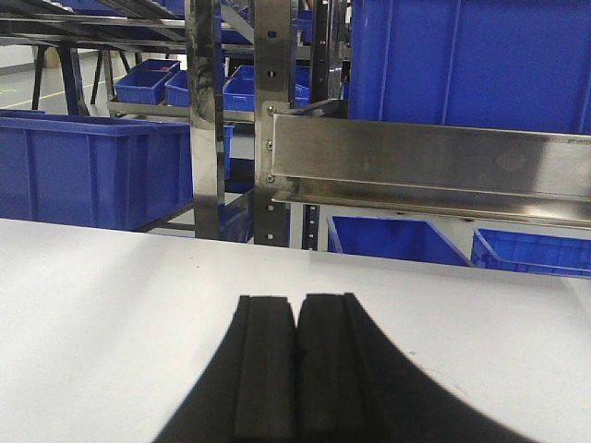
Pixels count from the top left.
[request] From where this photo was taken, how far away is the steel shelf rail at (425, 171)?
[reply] Close to 497 millimetres.
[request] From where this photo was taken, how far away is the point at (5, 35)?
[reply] Close to 1110 millimetres.
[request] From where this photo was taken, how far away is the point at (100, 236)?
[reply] Close to 600 millimetres.
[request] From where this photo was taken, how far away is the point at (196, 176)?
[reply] Close to 655 millimetres.
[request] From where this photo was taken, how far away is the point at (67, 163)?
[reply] Close to 677 millimetres.
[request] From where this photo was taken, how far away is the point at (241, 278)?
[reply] Close to 520 millimetres.
